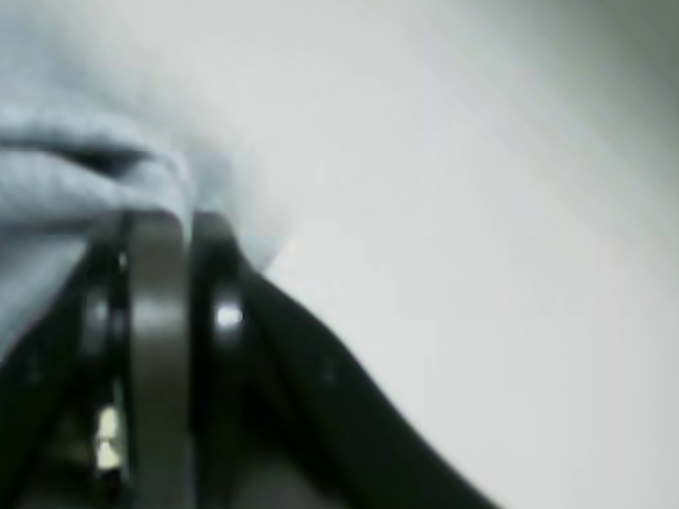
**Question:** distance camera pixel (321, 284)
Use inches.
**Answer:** The depth is 12.7 in.

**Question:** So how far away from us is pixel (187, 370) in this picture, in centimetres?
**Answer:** Its depth is about 9.2 cm.

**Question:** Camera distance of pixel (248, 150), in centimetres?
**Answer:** Its depth is about 32.2 cm.

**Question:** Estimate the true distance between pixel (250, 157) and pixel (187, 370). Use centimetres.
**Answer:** About 23.8 cm apart.

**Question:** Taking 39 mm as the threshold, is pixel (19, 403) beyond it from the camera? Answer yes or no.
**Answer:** yes

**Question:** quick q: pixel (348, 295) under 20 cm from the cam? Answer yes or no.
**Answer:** no

